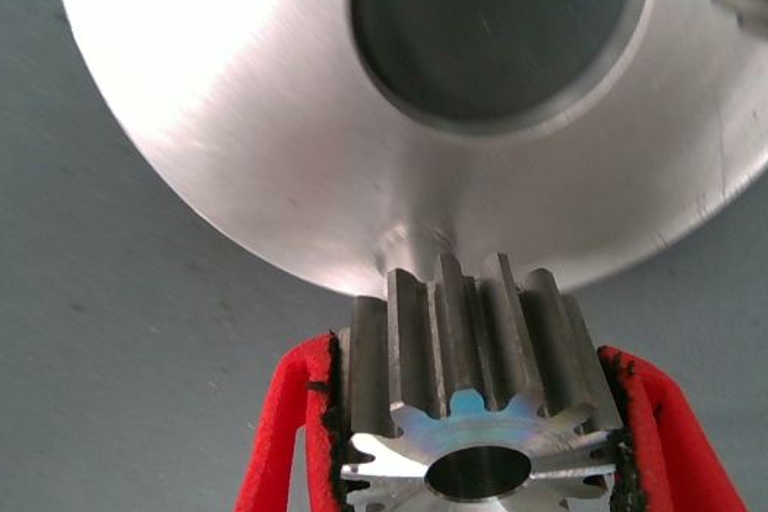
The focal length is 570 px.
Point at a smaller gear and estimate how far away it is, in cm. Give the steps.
Position in the image: (482, 420)
Endpoints: (343, 399), (611, 396)
Size in pixels = √((611 − 343)² + (399 − 396)²) = 268 px
Actual size ≈ 3.6 cm
Depth = focal length × actual size ÷ size in pixels = 570 × 3.6 ÷ 268 = 7.7 cm
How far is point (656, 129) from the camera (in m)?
0.105
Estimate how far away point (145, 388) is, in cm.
15.2
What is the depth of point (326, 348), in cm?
8.4
